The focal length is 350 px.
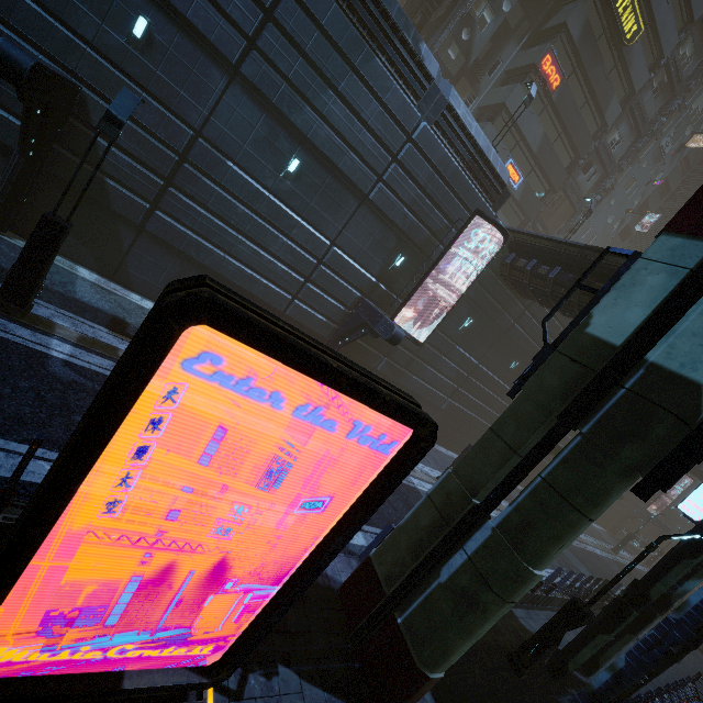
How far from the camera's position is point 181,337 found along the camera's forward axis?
1260 centimetres

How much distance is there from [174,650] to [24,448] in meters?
4.32

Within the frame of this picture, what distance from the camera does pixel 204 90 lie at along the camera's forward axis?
37.0 feet

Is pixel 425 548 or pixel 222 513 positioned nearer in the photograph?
pixel 425 548

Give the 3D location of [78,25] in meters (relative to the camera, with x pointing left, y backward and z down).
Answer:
(7.54, -9.70, -8.99)

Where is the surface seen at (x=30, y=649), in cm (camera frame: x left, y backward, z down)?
(270, -295, 250)

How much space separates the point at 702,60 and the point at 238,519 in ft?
162

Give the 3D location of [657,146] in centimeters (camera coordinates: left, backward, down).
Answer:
(-3035, -3488, -2033)

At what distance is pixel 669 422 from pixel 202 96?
14474mm

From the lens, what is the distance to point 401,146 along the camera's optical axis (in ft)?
46.2

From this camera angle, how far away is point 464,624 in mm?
5449

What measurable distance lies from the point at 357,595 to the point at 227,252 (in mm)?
11913

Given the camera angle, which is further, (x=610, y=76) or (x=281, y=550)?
(x=610, y=76)

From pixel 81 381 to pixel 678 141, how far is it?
52.8 m

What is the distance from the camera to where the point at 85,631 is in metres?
4.36

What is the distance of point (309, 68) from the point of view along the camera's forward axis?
11789mm

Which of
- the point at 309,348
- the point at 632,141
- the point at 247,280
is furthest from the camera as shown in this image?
the point at 632,141

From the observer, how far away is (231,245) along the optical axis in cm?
1343

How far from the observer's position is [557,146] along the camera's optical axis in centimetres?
2788

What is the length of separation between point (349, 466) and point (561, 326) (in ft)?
59.3

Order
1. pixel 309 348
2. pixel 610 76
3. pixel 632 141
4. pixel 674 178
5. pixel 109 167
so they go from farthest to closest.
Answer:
pixel 674 178 > pixel 632 141 > pixel 610 76 > pixel 109 167 > pixel 309 348

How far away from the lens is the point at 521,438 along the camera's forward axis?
6.07 m

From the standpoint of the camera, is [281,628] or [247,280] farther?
[247,280]
